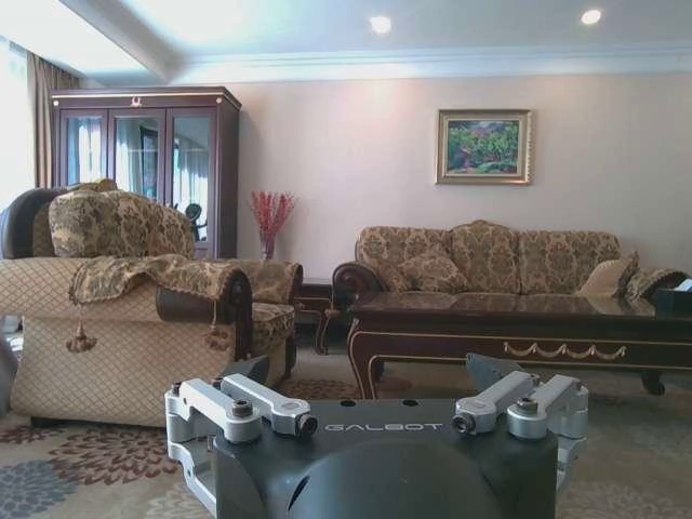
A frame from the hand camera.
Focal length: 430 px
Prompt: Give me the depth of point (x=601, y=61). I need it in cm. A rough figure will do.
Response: Approximately 354 centimetres

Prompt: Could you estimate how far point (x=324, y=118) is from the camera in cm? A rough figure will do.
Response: Approximately 380 centimetres

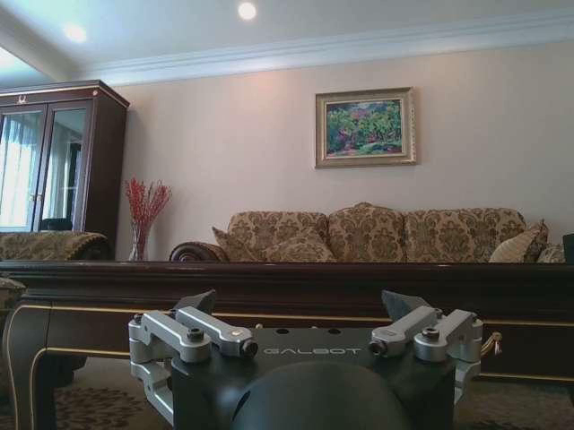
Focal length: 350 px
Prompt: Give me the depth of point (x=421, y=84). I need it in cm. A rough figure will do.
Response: Approximately 283 centimetres

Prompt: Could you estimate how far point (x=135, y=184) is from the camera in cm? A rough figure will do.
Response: Approximately 288 centimetres

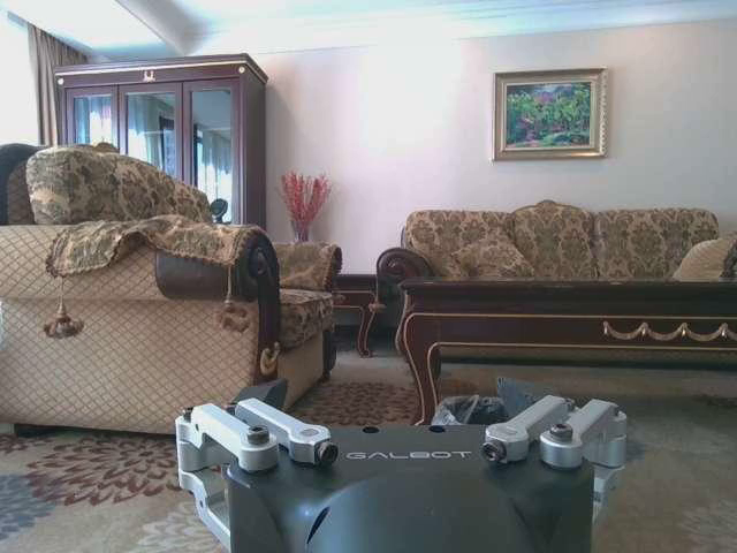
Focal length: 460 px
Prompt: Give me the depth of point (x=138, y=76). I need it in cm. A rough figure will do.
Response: Approximately 330 centimetres

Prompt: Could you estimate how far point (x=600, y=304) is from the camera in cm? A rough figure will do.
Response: Approximately 136 centimetres

